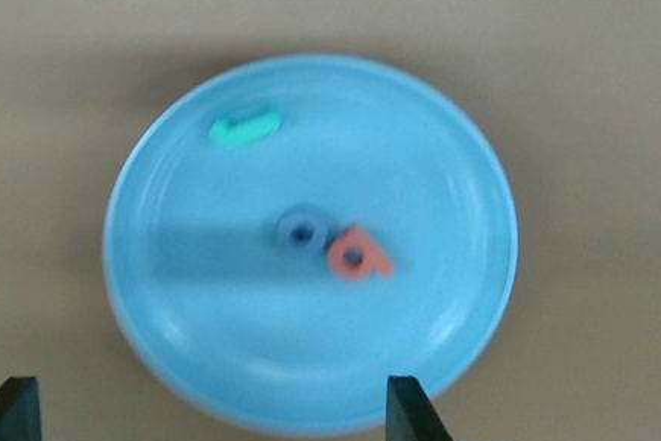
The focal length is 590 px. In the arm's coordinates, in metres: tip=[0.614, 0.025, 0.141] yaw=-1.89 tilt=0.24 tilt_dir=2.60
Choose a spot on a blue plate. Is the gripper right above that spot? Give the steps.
Blue plate: at (280, 342)
Spot straight below the gripper: (245, 203)
Offset right in the picture ~ 0.017 m
Offset up in the picture ~ -0.079 m
Picture right, in the arm's axes = (cos(yaw), sin(yaw)) = (cos(-1.89), sin(-1.89)) = (-0.314, -0.949)
Picture up, in the arm's axes = (-sin(yaw), cos(yaw)) = (0.949, -0.314)
Move = offset right * picture right + offset up * picture up = 0.017 * (-0.314, -0.949) + (-0.079) * (0.949, -0.314) = (-0.080, 0.009) m
Target = tip + move = (0.614, 0.025) + (-0.080, 0.009) = (0.534, 0.034) m
Distance to move = sqrt((-0.080)**2 + 0.009**2) = 0.081 m
Lined up (within 0.02 m)? 0.081 >= 0.02, so no
